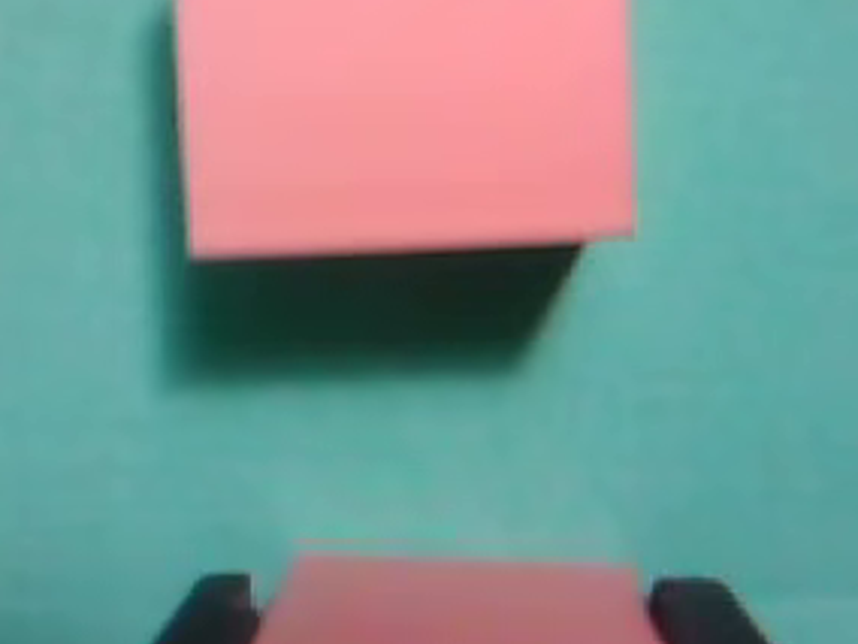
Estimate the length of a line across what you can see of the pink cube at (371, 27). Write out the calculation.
Actual size ~ 3.0 cm
Edges: (176, 35), (626, 18)
Apparent size = sqrt((626 - 176)**2 + (35 - 18)**2) = 450 px
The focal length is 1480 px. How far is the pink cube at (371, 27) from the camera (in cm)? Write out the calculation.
Depth = focal length * actual size / apparent size = 1480 * 3.0 / 450 = 9.9 cm
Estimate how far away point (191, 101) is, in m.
0.101
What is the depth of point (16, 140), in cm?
12.9
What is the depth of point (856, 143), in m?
0.128
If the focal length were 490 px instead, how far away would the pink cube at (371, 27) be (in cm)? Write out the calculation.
Depth = focal length * actual size / apparent size = 490 * 3.0 / 450 = 3.3 cm
